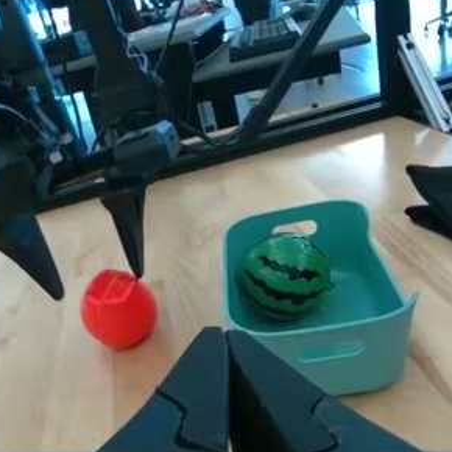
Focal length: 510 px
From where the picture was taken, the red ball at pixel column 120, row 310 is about 36.1 cm away.
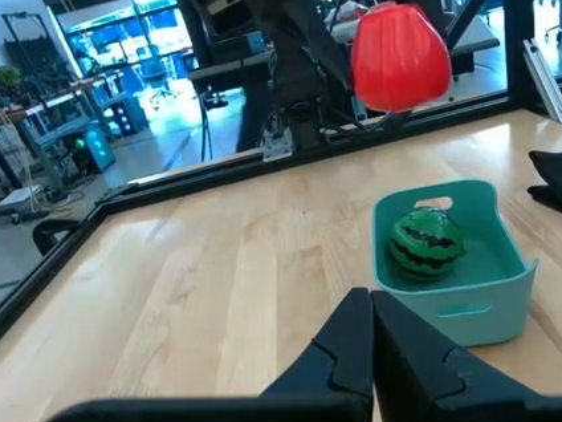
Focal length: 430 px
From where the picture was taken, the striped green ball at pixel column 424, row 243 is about 33.8 cm away.
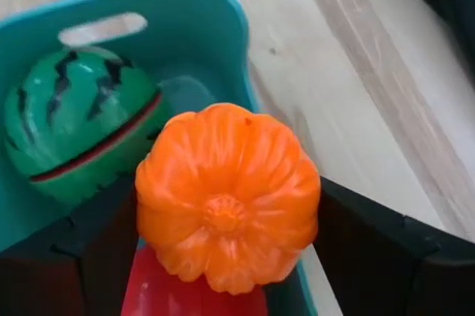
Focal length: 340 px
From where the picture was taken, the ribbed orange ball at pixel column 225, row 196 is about 8.5 cm away.
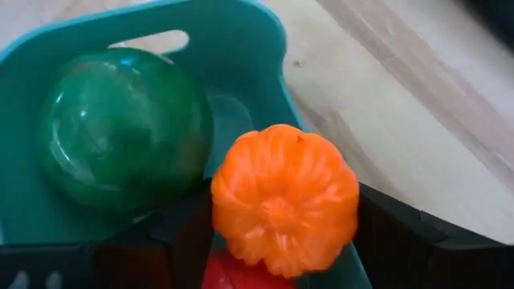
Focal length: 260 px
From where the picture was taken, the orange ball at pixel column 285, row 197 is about 8.0 cm away.
